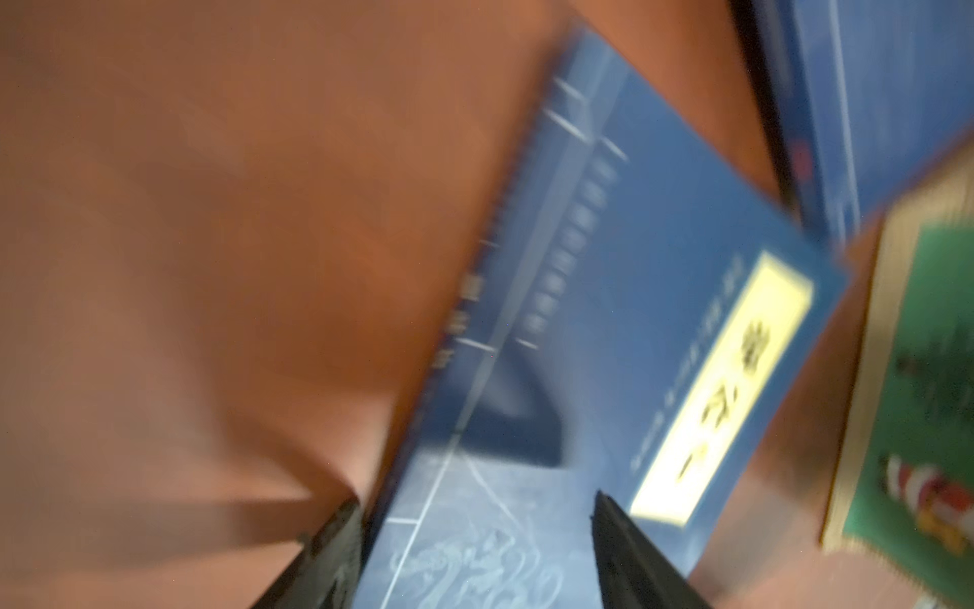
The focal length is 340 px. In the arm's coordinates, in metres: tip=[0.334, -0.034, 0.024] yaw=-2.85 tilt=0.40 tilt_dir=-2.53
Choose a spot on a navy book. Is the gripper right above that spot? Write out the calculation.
Navy book: pixel (651, 297)
Going straight down, the gripper lands at: (475, 491)
Error right in the image ≈ 0.056 m
Error up in the image ≈ 0.049 m
Image right, in the arm's axes = (cos(yaw), sin(yaw)) = (cos(-2.85), sin(-2.85)) = (-0.958, -0.287)
Image up, in the arm's axes = (-sin(yaw), cos(yaw)) = (0.287, -0.958)
Move = error right × image right + error up × image up = 0.056 × (-0.958, -0.287) + 0.049 × (0.287, -0.958) = (-0.040, -0.063) m
New position = tip + move = (0.334, -0.034) + (-0.040, -0.063) = (0.294, -0.097) m
Length of the move = √((-0.040)² + (-0.063)²) = 0.075 m
Lined up (within 0.02 m)? 0.075 ≥ 0.02, so no
